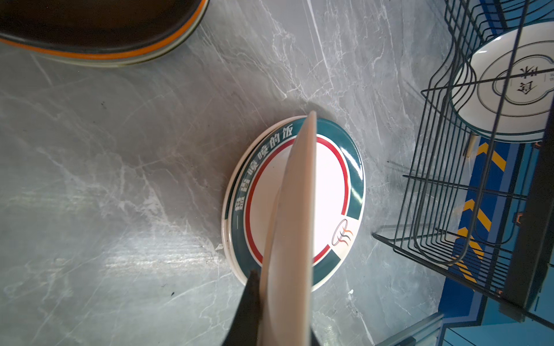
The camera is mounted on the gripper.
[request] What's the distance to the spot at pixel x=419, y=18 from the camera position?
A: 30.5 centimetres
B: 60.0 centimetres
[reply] A
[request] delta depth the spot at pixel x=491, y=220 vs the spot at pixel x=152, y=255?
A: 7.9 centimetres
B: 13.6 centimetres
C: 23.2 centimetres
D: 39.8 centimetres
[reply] D
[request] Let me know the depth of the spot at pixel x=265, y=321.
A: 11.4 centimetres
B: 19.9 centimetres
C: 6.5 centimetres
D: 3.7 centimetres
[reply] C
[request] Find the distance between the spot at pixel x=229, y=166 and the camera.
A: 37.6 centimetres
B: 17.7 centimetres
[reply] B
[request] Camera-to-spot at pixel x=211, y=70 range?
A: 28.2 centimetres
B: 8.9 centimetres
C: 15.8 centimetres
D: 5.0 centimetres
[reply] C
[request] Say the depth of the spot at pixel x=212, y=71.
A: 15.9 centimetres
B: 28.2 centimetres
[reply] A
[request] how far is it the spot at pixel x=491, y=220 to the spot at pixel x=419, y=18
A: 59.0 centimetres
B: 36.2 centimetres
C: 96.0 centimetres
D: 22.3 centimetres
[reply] A
